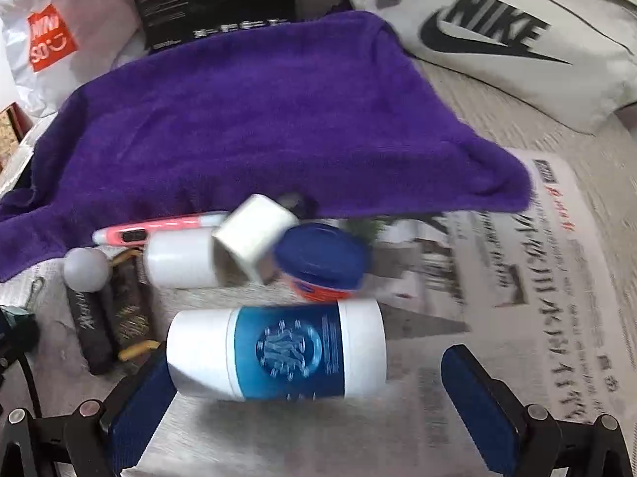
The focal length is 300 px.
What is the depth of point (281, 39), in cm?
23.3
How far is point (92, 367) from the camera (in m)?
0.113
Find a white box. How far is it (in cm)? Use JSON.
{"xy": [254, 233], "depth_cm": 12.4}
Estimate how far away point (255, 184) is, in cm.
13.7
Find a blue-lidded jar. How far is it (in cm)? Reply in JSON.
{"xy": [322, 263], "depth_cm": 11.0}
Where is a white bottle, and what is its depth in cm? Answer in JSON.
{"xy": [180, 259], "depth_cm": 12.1}
